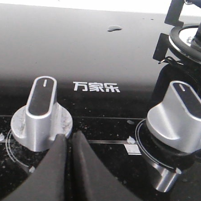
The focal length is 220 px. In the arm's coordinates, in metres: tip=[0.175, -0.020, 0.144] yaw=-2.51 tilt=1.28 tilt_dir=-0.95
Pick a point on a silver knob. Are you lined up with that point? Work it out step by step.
Silver knob: at (41, 113)
Spot straight below the gripper: (65, 190)
Gap right in the picture: about -0.018 m
Gap up in the picture: about 0.027 m
Picture right, in the arm's axes = (cos(yaw), sin(yaw)) = (cos(-2.51), sin(-2.51)) = (-0.807, -0.590)
Picture up, in the arm's axes = (-sin(yaw), cos(yaw)) = (0.590, -0.807)
Move = gap right * picture right + gap up * picture up = -0.018 * (-0.807, -0.590) + 0.027 * (0.590, -0.807) = (0.030, -0.011) m
Goal = tip + move = (0.175, -0.020) + (0.030, -0.011) = (0.205, -0.031) m
Length of the move = sqrt(0.030^2 + (-0.011)^2) = 0.032 m
Lined up (within 0.02 m)? 0.032 >= 0.02, so no
